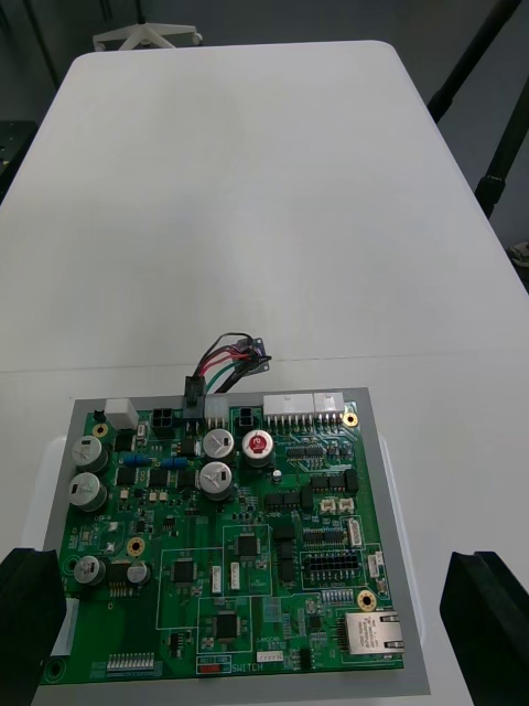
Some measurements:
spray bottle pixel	not in view
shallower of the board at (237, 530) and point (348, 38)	the board at (237, 530)
